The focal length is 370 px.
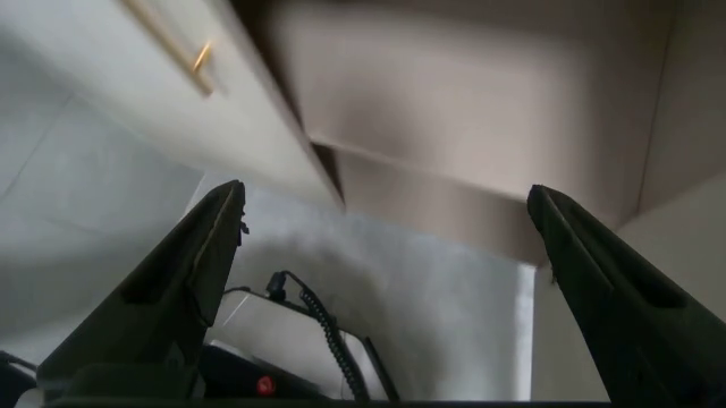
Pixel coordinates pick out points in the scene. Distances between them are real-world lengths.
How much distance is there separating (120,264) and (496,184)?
77.7 centimetres

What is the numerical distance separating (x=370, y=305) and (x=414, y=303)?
9.4 cm

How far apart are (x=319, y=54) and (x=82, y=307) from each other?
69.4cm

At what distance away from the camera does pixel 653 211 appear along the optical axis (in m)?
0.349

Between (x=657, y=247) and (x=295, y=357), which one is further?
(x=295, y=357)

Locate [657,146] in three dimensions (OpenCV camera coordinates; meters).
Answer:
(0.309, -0.062, 0.388)

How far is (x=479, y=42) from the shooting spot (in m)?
0.503

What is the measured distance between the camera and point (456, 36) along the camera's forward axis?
0.511 metres

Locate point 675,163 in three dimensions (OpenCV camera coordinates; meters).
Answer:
(0.284, -0.038, 0.337)

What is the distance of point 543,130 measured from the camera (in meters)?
0.445

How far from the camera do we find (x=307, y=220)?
0.868 metres

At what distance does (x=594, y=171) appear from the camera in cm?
41.8

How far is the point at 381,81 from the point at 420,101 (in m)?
0.062

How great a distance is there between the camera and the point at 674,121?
0.366m

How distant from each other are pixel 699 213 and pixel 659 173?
10.3 cm

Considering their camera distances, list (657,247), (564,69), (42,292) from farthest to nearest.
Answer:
(42,292)
(564,69)
(657,247)

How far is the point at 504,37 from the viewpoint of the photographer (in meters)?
0.499

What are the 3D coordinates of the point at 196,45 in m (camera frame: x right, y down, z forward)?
(-0.146, -0.140, 0.322)

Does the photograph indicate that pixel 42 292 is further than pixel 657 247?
Yes

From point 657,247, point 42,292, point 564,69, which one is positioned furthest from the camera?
point 42,292

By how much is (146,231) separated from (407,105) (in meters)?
0.661

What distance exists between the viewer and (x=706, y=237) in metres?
0.262
